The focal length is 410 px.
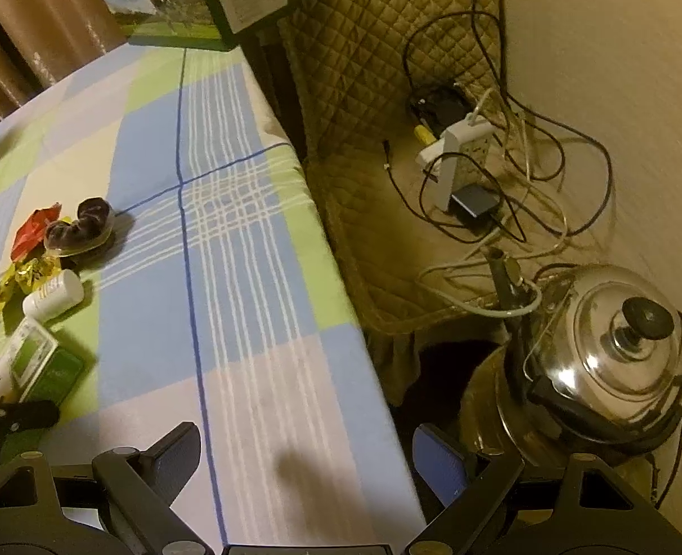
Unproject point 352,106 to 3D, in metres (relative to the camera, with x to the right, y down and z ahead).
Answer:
(0.025, -0.308, 0.717)

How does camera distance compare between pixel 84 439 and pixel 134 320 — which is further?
pixel 134 320

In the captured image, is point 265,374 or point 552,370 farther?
point 552,370

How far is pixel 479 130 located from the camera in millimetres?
549

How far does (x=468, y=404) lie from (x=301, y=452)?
1.277ft

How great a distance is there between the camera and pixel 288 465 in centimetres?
18.9

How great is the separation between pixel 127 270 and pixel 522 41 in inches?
28.67

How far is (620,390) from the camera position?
32.0 cm

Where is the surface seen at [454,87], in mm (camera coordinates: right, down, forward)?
(221, -367, 732)

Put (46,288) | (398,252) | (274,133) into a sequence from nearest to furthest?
(46,288) → (274,133) → (398,252)

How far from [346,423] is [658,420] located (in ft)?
1.081

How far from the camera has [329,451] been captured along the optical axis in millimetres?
190

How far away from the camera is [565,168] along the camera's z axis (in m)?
0.651

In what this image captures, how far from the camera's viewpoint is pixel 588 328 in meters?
0.356

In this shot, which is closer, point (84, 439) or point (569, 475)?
point (569, 475)

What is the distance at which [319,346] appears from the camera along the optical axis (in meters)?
0.223

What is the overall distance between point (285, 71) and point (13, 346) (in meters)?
0.585

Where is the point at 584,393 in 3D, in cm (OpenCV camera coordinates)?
(22.5, 9.8, 33.0)

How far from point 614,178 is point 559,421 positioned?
41.4cm

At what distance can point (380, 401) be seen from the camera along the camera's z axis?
0.201 meters

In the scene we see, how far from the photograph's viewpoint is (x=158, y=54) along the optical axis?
49.5cm

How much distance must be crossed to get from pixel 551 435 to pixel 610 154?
414 mm

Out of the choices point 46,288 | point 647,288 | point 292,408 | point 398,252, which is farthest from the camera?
point 398,252
